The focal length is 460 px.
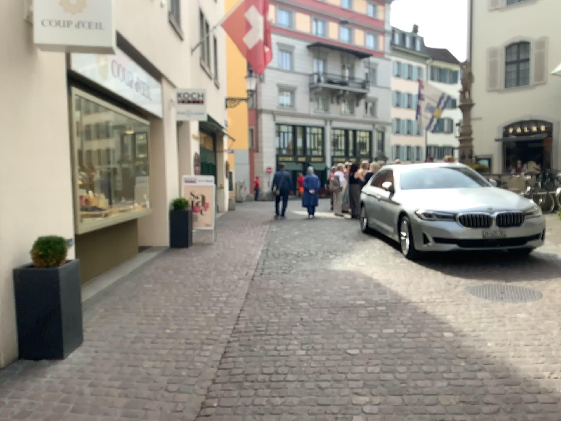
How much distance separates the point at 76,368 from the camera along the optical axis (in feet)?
10.8

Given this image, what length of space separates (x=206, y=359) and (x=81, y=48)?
283cm

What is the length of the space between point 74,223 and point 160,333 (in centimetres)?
161

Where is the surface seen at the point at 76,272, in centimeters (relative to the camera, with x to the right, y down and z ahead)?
(-162, 50, 376)

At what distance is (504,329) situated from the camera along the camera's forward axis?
3705mm

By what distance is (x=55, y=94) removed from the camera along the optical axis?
4.13 m

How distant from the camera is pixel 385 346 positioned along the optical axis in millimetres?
3504

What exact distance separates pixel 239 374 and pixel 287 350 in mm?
502

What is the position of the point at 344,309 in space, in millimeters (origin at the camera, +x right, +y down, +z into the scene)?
(662, 956, 4496)

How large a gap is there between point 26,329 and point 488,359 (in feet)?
10.9

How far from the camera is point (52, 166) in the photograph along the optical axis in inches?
162

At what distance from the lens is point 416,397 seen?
2729mm

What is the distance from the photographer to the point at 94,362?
3.42 metres

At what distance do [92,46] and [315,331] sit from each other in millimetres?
3096

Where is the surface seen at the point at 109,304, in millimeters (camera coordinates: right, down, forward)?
(-1745, 987, 4859)

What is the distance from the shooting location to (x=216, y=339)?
3.85 m

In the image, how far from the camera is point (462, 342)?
3.50 meters
